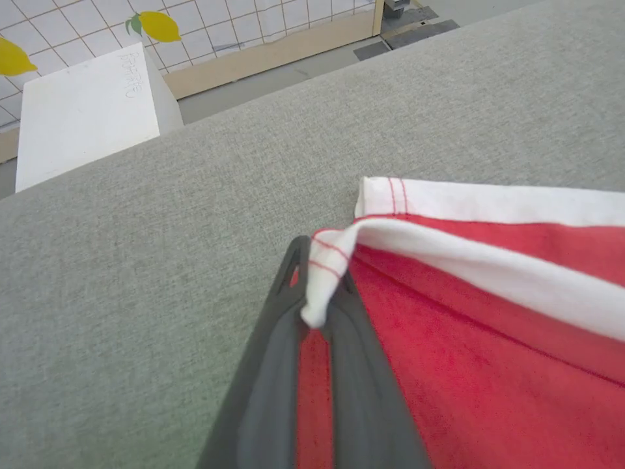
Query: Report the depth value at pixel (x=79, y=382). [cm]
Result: Approximately 11.2cm.
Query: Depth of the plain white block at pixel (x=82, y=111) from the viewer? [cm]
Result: Approximately 43.2cm.
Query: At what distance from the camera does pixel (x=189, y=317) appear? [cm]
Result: Approximately 12.0cm.
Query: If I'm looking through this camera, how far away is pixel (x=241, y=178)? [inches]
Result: Approximately 5.7in.
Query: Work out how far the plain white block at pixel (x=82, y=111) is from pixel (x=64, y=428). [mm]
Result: Approximately 472mm.
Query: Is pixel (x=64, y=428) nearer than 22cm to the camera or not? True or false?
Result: True.
